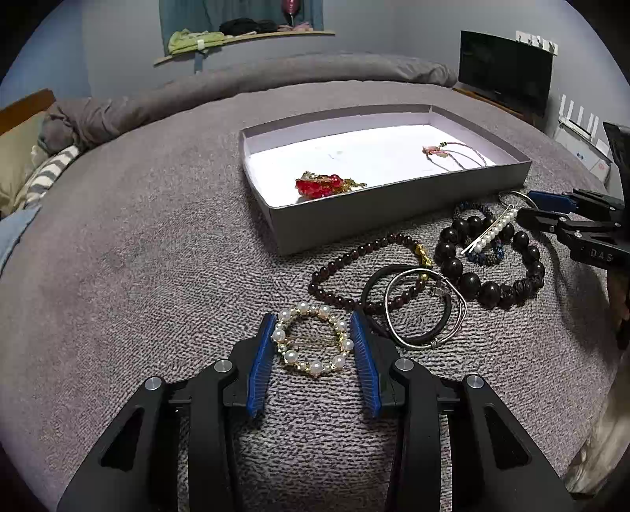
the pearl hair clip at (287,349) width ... 3.7cm
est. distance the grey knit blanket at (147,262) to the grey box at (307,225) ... 13.1cm
